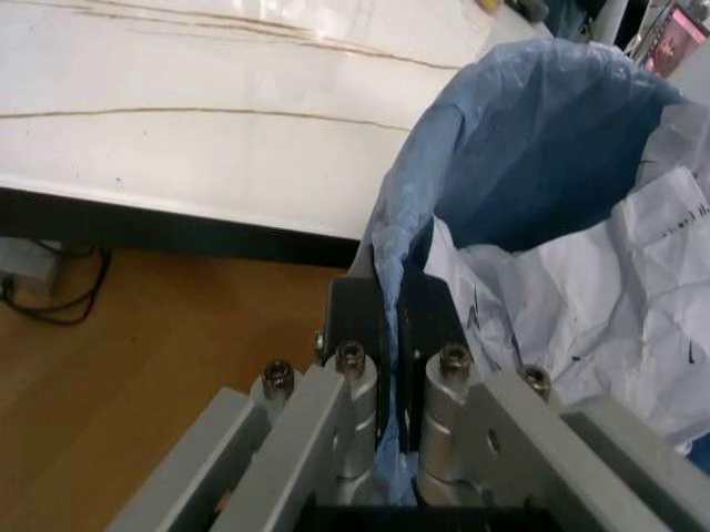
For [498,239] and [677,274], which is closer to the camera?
[677,274]

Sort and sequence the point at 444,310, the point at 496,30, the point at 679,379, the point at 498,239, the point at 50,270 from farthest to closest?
the point at 50,270 > the point at 496,30 > the point at 498,239 > the point at 679,379 > the point at 444,310

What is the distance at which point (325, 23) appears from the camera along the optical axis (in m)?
0.332

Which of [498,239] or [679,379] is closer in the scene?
[679,379]

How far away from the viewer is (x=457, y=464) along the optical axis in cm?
8.7

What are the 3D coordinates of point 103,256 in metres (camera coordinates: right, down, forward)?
(-0.639, -0.023, 0.923)

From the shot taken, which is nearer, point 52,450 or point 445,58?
point 445,58

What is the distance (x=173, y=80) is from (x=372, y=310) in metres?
0.182

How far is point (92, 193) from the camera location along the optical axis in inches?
6.41

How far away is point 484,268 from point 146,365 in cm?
89.9

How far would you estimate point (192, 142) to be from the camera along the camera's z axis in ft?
0.647

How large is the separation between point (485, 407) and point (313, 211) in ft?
0.515

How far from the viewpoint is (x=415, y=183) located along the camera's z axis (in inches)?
4.80

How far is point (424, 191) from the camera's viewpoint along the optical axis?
123 millimetres

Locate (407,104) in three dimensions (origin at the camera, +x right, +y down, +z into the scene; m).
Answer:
(0.053, -0.114, 0.332)

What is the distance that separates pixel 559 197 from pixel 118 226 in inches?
9.33

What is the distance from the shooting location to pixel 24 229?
0.179 metres

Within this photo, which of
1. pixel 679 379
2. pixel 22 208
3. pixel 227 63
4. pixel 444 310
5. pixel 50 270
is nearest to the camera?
pixel 444 310

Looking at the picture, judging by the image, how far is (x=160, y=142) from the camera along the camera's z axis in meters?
0.188

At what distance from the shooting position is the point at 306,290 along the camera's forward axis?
117.8 cm

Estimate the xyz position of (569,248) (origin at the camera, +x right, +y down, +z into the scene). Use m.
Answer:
(0.100, -0.007, 0.162)

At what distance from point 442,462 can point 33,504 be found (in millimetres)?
896

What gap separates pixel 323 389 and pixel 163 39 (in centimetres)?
22.5
